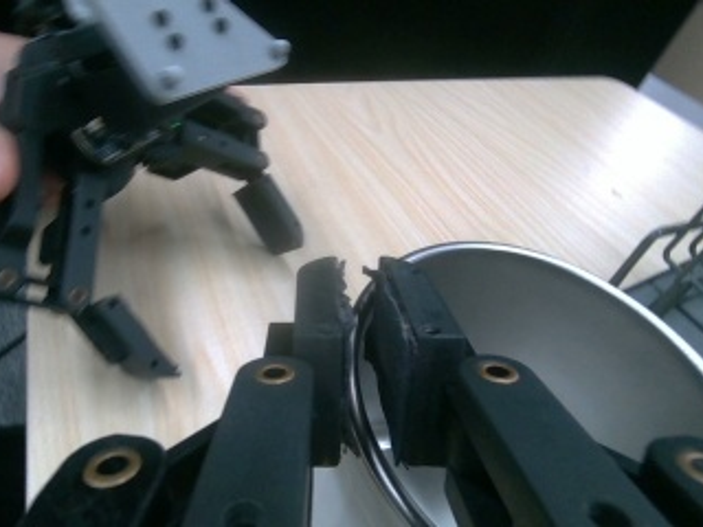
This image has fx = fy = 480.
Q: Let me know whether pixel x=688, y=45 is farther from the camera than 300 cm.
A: no
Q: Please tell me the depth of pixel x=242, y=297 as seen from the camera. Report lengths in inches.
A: ~9.0 in
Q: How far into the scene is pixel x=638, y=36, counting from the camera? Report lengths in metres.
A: ~1.204 m
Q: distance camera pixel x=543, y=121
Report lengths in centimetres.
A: ~44.5 cm
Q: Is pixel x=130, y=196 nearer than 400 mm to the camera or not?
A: yes
